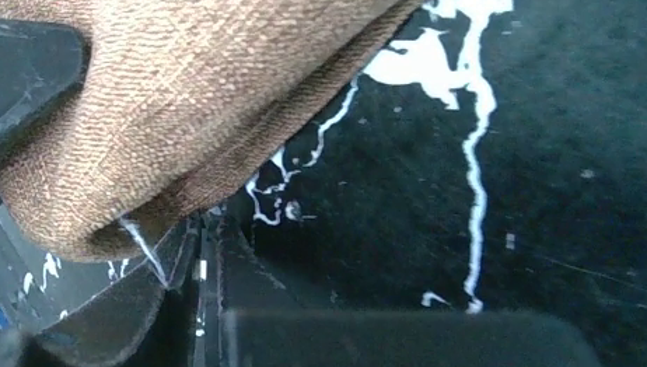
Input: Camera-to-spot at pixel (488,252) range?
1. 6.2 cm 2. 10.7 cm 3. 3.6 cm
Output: 2.
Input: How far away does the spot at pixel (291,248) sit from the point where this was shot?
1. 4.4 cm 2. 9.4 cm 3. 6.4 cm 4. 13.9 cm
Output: 4.
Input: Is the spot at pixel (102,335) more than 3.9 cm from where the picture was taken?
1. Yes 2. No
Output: 1.
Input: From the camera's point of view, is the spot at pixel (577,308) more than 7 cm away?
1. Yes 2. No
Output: 1.
